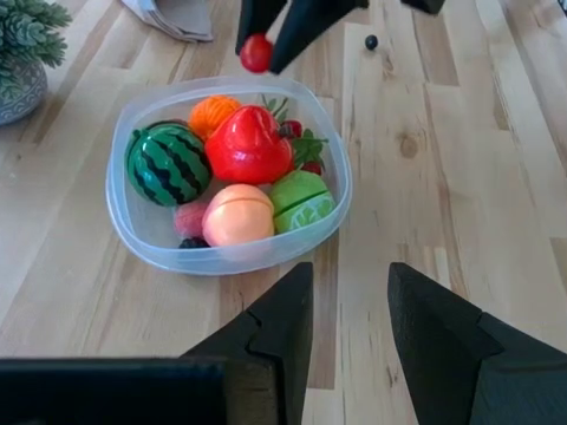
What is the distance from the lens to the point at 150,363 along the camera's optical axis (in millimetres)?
37

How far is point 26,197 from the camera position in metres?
0.322

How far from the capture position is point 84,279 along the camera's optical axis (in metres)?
0.285

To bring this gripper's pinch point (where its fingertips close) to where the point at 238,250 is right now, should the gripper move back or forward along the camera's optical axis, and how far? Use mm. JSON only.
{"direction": "forward", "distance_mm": 146}

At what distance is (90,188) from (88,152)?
39mm

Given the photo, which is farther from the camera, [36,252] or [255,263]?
[36,252]

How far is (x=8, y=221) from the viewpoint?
31.1 centimetres

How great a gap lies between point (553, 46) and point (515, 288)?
14.22 inches

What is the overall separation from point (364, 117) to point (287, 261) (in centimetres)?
17.4

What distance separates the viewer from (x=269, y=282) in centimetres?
28.3

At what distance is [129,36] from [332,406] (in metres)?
0.425

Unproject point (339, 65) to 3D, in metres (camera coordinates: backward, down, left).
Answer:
(-0.418, -0.162, -0.063)

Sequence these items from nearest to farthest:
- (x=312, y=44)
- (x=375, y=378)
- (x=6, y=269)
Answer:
(x=375, y=378) → (x=6, y=269) → (x=312, y=44)

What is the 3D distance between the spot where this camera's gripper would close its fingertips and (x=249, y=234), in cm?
15.9

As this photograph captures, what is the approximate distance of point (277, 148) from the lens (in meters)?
0.275

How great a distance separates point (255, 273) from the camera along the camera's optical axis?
287 millimetres

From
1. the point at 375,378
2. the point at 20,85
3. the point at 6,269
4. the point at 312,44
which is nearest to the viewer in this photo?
the point at 375,378

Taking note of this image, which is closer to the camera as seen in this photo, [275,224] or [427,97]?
[275,224]

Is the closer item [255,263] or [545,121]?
[255,263]

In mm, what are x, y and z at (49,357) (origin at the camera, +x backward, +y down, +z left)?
(-256, 92, 148)

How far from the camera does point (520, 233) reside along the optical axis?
0.304 metres

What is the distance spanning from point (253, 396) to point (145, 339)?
24.1cm

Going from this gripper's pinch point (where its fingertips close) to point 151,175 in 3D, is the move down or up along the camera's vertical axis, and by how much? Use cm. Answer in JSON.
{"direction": "up", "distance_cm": 4.6}

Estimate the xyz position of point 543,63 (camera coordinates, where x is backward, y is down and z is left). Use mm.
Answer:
(-433, -182, -316)

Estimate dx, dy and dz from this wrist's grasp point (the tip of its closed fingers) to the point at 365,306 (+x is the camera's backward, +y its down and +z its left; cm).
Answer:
(-16.4, 4.8, -3.8)

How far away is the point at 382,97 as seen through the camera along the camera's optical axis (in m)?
0.392

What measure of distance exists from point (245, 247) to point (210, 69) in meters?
0.241
